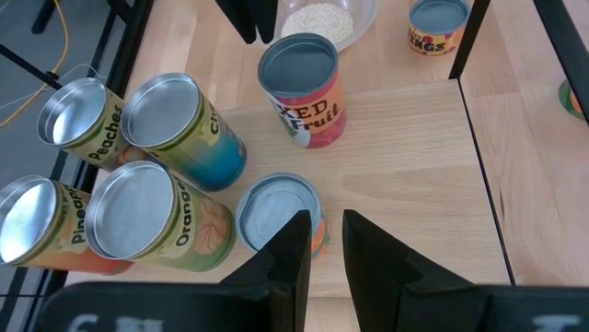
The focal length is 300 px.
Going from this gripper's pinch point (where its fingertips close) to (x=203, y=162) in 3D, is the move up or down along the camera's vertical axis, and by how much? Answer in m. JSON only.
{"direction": "up", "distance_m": 0.024}

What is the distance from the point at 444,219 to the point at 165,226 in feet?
0.693

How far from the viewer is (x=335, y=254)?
0.826 ft

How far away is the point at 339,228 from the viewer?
26.0cm

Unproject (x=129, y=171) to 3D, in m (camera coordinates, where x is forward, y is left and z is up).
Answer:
(0.214, 0.121, -0.002)

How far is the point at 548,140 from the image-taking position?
28.9cm

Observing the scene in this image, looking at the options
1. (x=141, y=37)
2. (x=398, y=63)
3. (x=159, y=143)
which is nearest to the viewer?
(x=159, y=143)

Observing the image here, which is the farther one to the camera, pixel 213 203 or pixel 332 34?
pixel 332 34

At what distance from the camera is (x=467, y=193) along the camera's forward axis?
24.6 centimetres

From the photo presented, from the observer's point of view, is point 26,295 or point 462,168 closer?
point 462,168

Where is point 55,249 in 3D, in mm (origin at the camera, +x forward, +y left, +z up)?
(221, 181, -60)

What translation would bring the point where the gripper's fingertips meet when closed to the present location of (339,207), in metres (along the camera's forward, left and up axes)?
(0.157, -0.028, -0.016)

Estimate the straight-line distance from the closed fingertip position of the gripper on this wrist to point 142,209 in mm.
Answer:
148

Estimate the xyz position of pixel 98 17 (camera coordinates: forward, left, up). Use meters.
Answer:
(2.330, 1.566, 1.196)

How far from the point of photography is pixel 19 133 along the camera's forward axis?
1.982m

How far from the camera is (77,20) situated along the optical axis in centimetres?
237.8

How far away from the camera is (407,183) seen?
261 mm

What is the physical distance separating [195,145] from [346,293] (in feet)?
0.552

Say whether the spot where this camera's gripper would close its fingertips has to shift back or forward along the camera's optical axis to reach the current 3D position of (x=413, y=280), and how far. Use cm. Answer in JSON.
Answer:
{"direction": "back", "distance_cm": 5.1}

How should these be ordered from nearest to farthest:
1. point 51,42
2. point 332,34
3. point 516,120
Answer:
1. point 516,120
2. point 332,34
3. point 51,42

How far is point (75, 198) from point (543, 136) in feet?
1.407

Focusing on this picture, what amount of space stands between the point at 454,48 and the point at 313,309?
33.3cm

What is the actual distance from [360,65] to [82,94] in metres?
0.302

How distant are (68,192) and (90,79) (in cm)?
10.3

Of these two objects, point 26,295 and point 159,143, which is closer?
point 159,143

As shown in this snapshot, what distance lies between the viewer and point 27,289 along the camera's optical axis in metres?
0.335

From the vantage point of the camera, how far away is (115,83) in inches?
17.76
